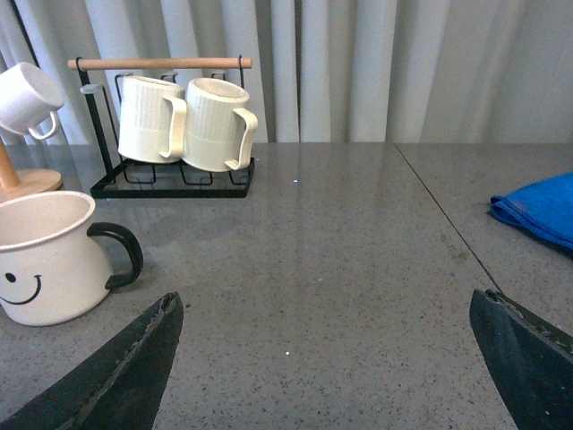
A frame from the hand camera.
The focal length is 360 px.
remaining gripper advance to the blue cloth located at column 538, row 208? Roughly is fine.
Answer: 30 cm from the fingertips.
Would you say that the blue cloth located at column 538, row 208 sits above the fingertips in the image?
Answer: Yes.
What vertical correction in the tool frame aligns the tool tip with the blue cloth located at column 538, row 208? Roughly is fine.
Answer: The gripper should go 13 cm down.
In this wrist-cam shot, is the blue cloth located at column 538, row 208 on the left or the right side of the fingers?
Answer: From what I can see, right.
